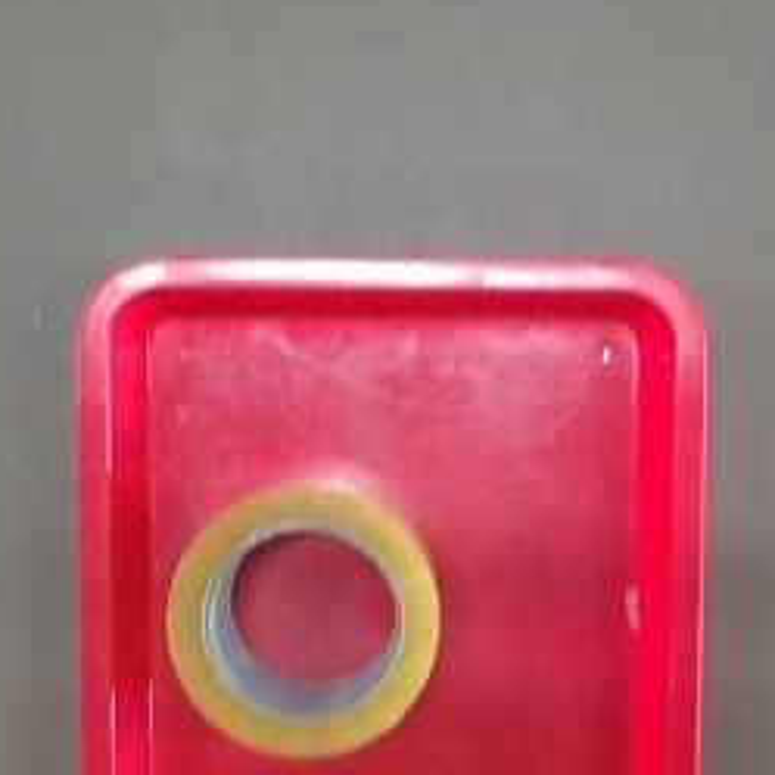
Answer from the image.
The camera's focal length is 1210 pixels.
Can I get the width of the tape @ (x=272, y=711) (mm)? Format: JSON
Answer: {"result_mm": 112}
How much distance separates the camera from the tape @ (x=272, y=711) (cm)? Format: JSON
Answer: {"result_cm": 49.8}
